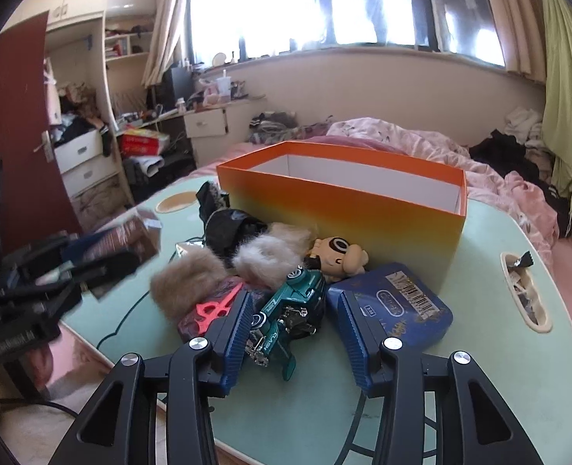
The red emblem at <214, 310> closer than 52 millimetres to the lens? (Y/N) N
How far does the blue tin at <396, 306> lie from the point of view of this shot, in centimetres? Approximately 12.6 centimetres
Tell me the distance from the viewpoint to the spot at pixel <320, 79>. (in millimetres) Approximately 1254 millimetres
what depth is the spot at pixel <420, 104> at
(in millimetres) Approximately 1028 millimetres
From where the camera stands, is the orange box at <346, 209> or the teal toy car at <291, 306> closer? The teal toy car
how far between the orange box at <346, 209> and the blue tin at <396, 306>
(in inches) Approximately 3.0 inches
